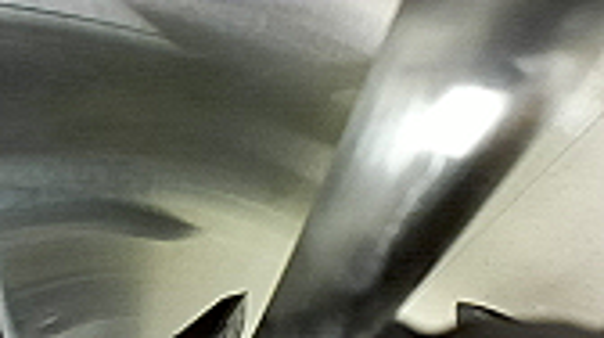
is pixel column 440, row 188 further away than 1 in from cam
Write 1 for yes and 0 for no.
1
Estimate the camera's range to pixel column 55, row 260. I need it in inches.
around 7.5 in
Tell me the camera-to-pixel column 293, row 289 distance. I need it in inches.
around 3.8 in
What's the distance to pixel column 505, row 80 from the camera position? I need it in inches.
around 2.5 in
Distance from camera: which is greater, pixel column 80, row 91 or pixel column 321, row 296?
pixel column 80, row 91
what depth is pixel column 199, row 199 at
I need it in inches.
around 7.5 in
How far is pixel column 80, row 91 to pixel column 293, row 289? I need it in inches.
around 4.6 in
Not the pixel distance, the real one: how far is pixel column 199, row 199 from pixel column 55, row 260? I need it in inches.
around 3.7 in
